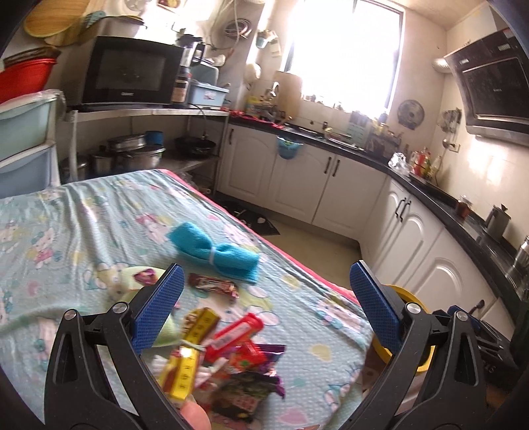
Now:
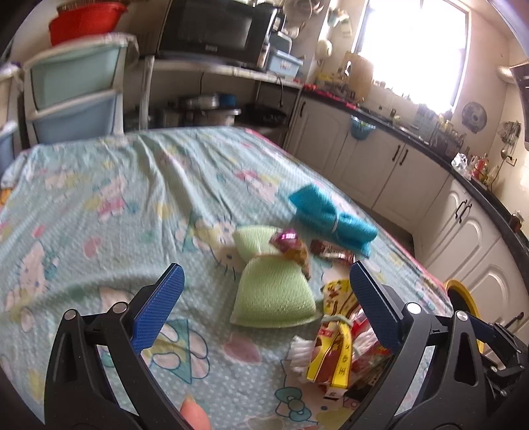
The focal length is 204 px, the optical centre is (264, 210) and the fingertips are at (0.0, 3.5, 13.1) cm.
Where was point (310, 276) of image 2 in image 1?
[183, 306]
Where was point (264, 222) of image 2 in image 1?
[151, 260]
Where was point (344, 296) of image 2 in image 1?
[196, 323]
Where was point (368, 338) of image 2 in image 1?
[221, 361]
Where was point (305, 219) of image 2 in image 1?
[185, 255]
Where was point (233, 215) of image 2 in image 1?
[127, 257]
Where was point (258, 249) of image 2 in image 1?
[129, 285]
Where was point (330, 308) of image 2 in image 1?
[184, 334]
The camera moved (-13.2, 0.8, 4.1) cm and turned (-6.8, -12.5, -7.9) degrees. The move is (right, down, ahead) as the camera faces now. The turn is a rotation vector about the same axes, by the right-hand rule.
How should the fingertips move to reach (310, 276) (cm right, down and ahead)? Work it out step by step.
Same point in image 1: (183, 306)
Lens distortion: too large to triangulate
Depth by eye ≈ 22.7 cm
Right of the camera ≈ 5.5 cm
Down from the camera ≈ 7.7 cm
Offset = (right, down, depth) − fingertips = (5.5, 7.7, 22.7) − (0.0, 3.5, 13.1) = (5.5, 4.2, 9.6) cm
Between the fingers? no
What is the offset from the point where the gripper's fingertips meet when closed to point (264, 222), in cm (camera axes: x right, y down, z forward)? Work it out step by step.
Same point in image 1: (151, 260)
Lens distortion: too large to triangulate
Depth by eye ≈ 30.8 cm
Right of the camera = (x − centre x) × depth ÷ focal length = (264 − 264) × 30.8 ÷ 204 = 0.0 cm
Down from the camera = (y − centre y) × depth ÷ focal length = (222 − 210) × 30.8 ÷ 204 = 1.8 cm
Offset = (right, down, depth) − fingertips = (0.0, 1.8, 30.8) − (0.0, 3.5, 13.1) = (0.0, -1.7, 17.7) cm
Between the fingers? no
